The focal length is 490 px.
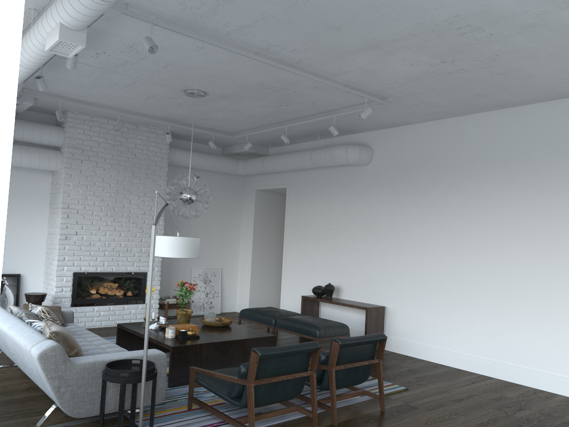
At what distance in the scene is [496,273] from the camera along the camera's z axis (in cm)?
591

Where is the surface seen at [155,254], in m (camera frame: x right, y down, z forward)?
(-1.24, 0.39, 4.74)

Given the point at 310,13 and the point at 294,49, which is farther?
the point at 294,49

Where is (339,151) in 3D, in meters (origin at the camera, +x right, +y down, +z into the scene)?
(0.83, -0.94, 7.47)

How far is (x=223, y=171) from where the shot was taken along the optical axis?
9249 millimetres

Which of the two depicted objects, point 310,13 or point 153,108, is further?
point 153,108

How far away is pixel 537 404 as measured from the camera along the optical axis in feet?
16.0

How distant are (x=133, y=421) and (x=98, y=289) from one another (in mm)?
4237

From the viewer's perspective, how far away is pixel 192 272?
9.21 m

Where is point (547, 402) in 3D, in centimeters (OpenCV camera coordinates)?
(264, 190, 496)

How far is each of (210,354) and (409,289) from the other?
308 cm

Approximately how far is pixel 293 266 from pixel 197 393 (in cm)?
426

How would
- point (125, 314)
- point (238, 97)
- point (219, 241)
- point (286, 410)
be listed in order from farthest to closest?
point (219, 241)
point (125, 314)
point (238, 97)
point (286, 410)

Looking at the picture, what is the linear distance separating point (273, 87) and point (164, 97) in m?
1.57

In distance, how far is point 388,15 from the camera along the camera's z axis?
147 inches

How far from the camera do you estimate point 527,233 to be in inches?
223

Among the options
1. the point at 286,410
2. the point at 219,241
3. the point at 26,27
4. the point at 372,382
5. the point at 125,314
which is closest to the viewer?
the point at 286,410

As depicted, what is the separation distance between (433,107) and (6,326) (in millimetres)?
5144

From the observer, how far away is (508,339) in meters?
5.74

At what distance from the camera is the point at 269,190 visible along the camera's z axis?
9735 mm

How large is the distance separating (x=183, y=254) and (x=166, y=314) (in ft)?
13.2

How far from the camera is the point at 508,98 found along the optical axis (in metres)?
5.57

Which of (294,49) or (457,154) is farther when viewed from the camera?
(457,154)
